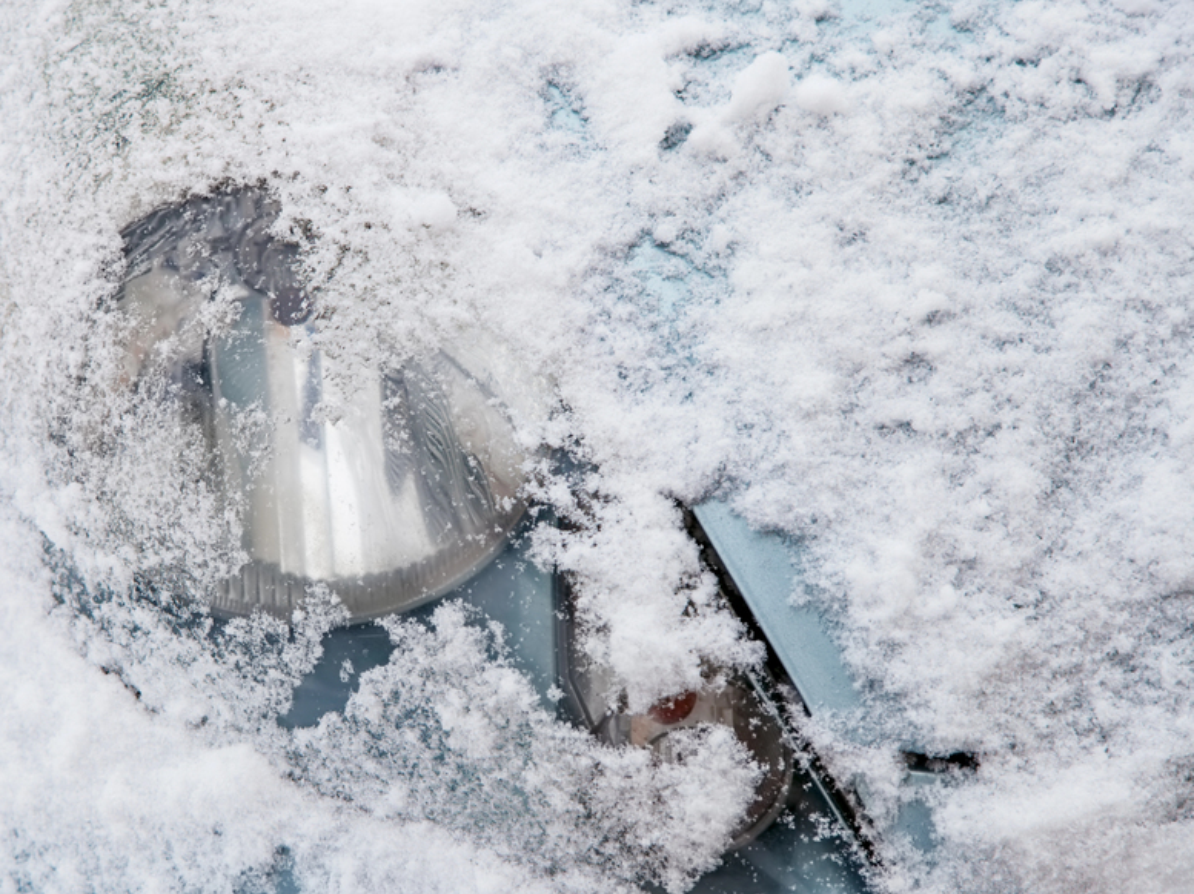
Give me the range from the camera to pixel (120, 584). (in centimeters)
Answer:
63.2
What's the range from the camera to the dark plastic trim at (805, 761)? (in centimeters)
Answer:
54.8
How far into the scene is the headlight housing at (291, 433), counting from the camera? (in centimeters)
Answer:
57.8
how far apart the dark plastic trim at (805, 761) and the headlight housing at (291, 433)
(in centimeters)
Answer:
24.8
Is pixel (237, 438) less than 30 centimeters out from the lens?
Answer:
no
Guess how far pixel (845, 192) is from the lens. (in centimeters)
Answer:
56.8
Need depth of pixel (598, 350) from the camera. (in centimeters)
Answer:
56.5
